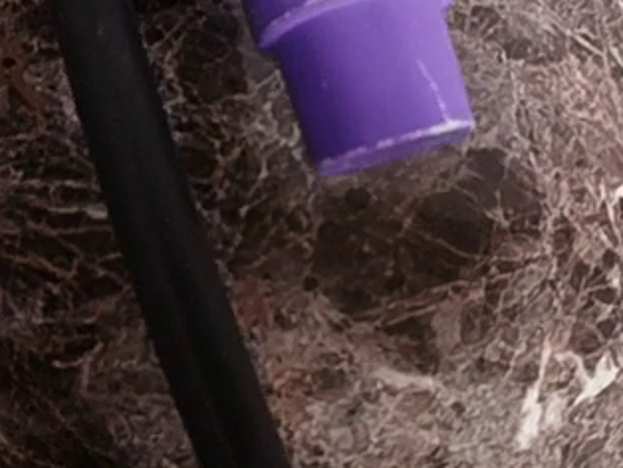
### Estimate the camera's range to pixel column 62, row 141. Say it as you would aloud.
eleven centimetres

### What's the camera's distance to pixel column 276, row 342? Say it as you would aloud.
thirteen centimetres

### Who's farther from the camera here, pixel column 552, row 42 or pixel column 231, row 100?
pixel column 552, row 42

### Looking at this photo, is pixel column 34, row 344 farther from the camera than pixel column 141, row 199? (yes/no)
yes

